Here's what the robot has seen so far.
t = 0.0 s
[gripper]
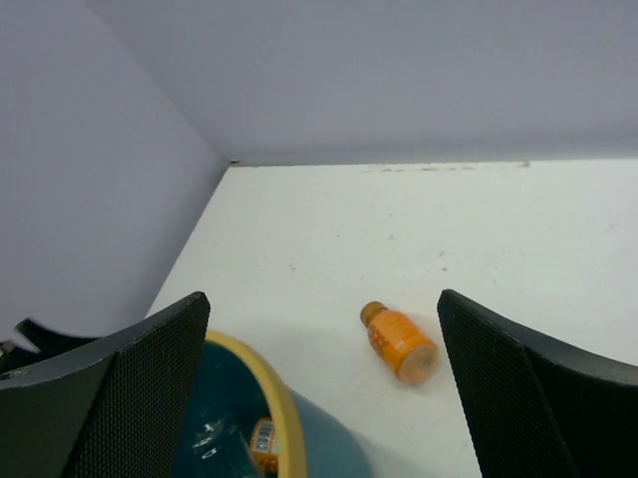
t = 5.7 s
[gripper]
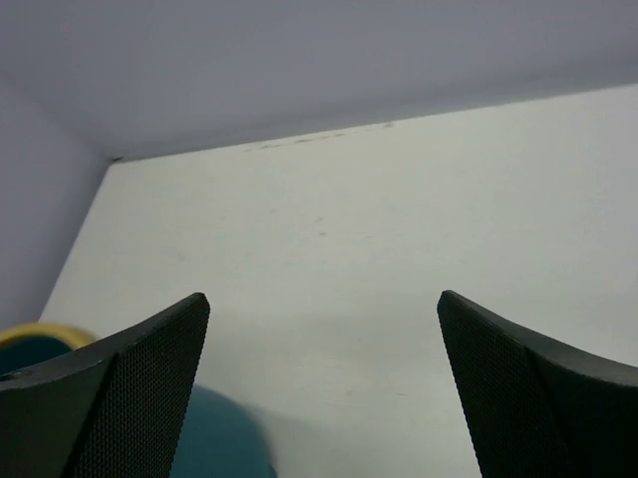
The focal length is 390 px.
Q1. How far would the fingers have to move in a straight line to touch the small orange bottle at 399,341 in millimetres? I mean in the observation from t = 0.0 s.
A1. 349 mm.

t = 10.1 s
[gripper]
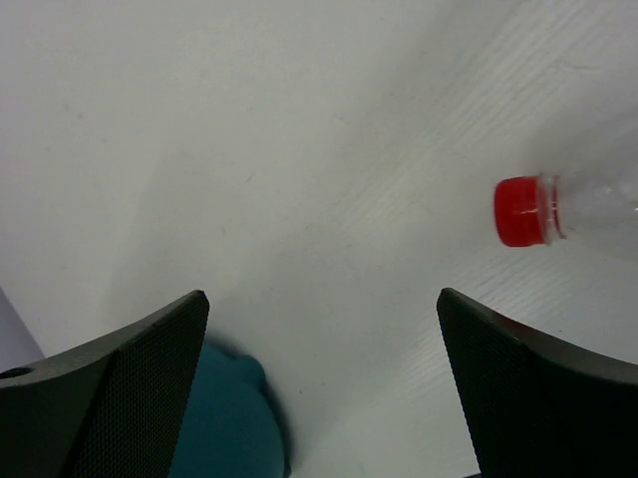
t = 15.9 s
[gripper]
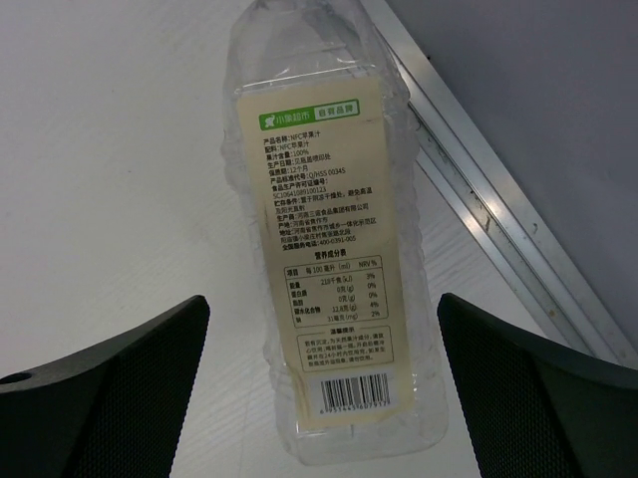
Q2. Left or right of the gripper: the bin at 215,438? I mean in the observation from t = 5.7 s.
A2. Left.

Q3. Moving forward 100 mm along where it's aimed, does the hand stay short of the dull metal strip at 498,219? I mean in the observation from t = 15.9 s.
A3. No.

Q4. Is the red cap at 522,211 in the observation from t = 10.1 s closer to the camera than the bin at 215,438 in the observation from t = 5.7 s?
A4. Yes.

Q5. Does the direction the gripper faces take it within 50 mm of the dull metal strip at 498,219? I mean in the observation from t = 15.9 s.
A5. No.

